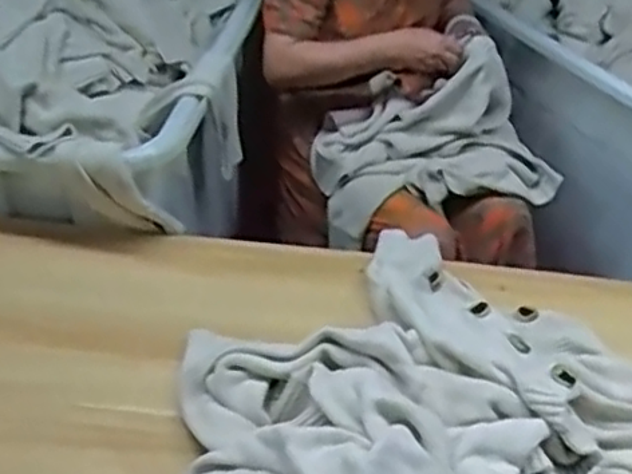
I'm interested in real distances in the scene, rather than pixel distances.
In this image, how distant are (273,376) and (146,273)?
11.15 inches

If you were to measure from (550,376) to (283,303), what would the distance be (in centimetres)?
38.7

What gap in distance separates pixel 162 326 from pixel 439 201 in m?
0.566

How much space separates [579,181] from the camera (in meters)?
1.593

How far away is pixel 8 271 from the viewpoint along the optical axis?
1.018 meters

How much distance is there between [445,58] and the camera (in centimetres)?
142.4

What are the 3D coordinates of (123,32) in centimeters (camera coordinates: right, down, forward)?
(-31.6, -33.5, 136.7)

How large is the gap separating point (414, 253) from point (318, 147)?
462 mm

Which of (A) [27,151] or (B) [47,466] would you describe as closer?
(B) [47,466]

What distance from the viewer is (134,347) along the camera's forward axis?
3.366 feet

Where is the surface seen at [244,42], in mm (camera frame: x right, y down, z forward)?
(-127, -346, 1475)

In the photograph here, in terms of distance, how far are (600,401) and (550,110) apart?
0.934 m

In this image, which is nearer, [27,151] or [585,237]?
[27,151]

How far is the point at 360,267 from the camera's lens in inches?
43.80

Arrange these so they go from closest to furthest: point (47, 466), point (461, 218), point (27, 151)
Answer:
point (47, 466) → point (27, 151) → point (461, 218)

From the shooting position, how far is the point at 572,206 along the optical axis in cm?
159.8

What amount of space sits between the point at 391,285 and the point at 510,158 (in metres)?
0.593

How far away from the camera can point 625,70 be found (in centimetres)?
164.8

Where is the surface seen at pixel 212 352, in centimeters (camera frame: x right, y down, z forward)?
(-11.1, 12.4, 89.1)

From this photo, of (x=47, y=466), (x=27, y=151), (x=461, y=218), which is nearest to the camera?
(x=47, y=466)

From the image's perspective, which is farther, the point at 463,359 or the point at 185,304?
the point at 185,304

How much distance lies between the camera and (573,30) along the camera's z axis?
1.684m

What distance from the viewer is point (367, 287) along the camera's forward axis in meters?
1.081
